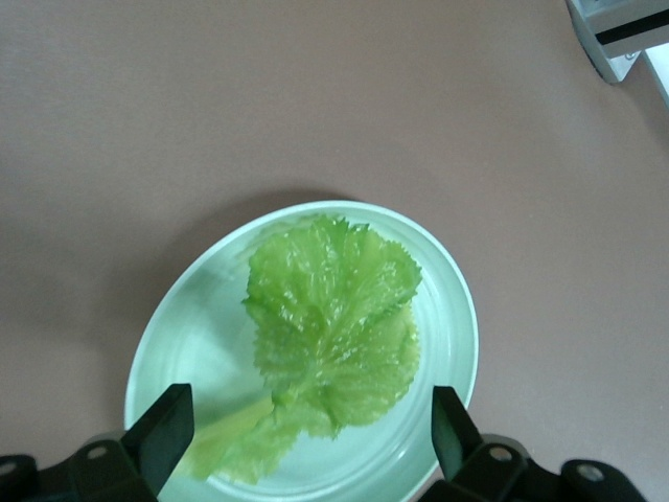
Reading the photo left to right like a line of English text, do you come to the green plate located at <195, 342> before or after the photo's centre?
(1) after
(2) before
2
Should the camera pan right to bring the green plate located at <195, 342> to the centre of the shot?
(1) yes
(2) no
2
